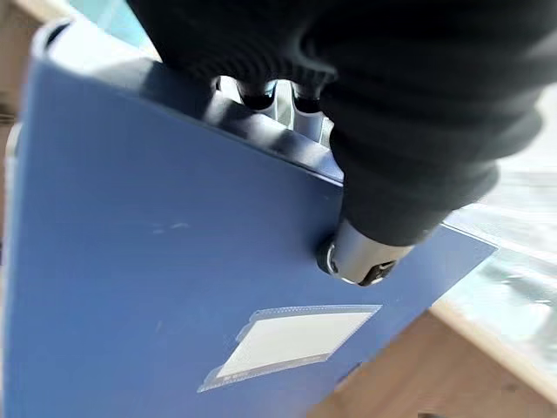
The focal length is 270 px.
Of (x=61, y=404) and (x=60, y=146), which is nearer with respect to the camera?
(x=60, y=146)

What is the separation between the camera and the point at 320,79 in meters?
0.068

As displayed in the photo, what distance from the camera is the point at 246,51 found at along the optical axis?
0.062 m

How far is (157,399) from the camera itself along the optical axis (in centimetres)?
13.6

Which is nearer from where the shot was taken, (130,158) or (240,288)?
(130,158)

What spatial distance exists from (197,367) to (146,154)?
0.108 m

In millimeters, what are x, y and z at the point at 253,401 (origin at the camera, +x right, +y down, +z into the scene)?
(-21, 124, 191)

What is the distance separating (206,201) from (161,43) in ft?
0.134

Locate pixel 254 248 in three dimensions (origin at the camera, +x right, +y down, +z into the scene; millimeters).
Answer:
(-10, 9, 98)

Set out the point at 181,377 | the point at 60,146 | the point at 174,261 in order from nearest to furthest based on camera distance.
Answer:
1. the point at 60,146
2. the point at 174,261
3. the point at 181,377

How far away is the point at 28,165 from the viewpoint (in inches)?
2.41

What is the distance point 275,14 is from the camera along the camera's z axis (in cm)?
5.0

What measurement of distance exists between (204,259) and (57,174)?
0.045 meters

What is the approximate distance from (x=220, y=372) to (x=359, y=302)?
0.278 ft

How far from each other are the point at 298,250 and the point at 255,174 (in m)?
0.040

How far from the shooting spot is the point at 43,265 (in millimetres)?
73

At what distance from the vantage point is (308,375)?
7.93 inches

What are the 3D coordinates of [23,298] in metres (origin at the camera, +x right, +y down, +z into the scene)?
(-0.072, 0.020, 0.075)

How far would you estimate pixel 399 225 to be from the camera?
6.9cm

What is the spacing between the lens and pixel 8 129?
27.2 cm

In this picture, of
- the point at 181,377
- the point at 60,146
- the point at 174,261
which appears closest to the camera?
the point at 60,146

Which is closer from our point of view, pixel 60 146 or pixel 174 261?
pixel 60 146

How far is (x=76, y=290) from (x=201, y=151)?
5.7 centimetres
